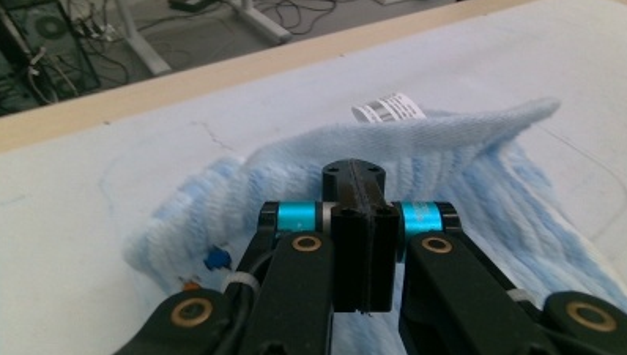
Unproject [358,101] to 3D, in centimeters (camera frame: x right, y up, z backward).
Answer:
(3.5, 5.9, -26.5)

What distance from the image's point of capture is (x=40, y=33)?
1.151 meters

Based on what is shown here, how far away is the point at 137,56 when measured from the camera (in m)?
1.495

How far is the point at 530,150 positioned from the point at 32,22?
58.30 inches

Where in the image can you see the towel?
(456,153)

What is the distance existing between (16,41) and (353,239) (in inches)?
58.49

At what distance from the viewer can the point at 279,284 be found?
2.39 inches

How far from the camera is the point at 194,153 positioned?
0.724 feet

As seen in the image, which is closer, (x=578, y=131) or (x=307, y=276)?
(x=307, y=276)

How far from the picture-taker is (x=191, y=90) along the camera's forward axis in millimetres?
270

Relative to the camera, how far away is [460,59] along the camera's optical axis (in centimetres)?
31.6

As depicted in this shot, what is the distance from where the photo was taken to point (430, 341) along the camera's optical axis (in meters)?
0.067

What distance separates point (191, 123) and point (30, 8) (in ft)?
4.255

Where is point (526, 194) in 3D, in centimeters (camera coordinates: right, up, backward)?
(11.3, -0.9, -18.0)

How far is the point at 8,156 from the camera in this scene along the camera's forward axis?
213mm

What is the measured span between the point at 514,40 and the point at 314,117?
0.251 m

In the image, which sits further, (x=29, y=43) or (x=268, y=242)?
(x=29, y=43)

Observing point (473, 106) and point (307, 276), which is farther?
point (473, 106)
